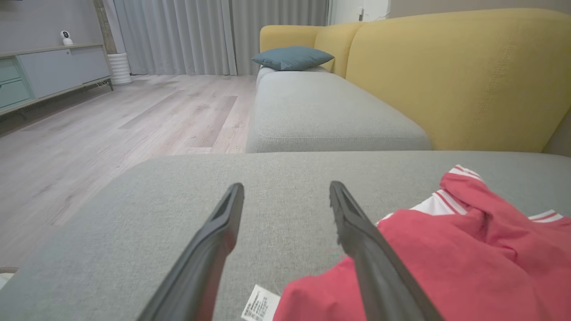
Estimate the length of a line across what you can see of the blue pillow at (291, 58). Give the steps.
Actual size ≈ 67.2 cm
Opposite edges: (251, 58), (333, 58)
Size in the image = 333 - 251 = 82 px
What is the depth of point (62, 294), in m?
0.20
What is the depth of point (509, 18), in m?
0.50
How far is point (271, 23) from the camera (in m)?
3.25
